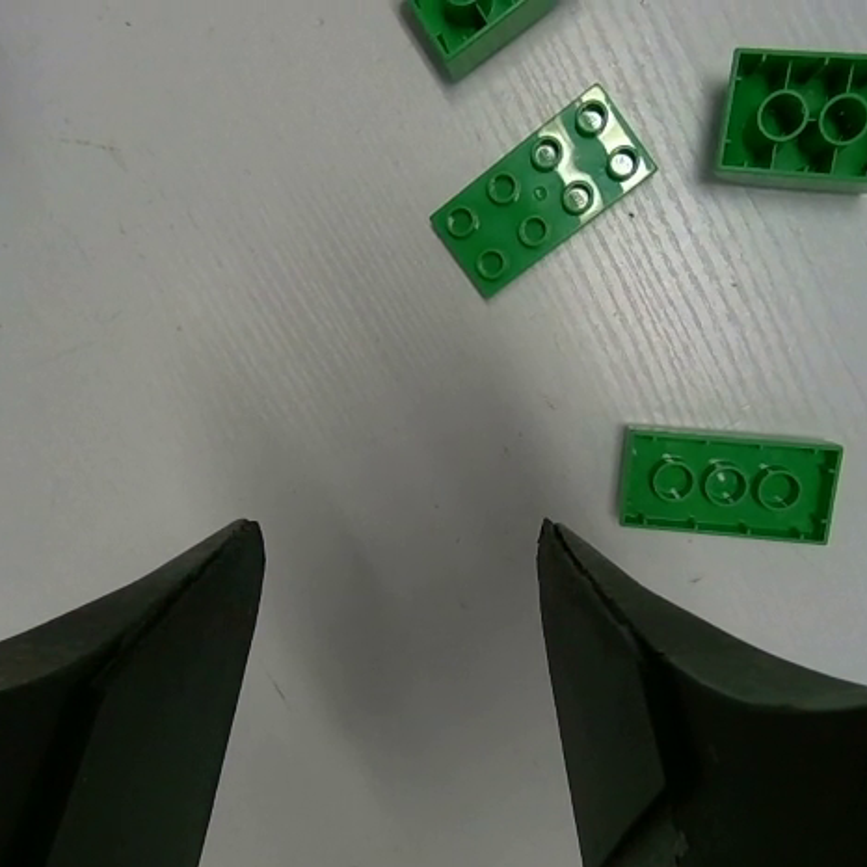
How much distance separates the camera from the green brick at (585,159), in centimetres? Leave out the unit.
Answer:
21.7
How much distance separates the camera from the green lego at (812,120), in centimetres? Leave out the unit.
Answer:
19.7
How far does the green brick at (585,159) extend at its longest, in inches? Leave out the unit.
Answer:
2.5
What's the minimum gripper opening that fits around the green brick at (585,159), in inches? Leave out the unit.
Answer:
1.2
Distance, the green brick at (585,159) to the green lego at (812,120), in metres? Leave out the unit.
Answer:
0.061
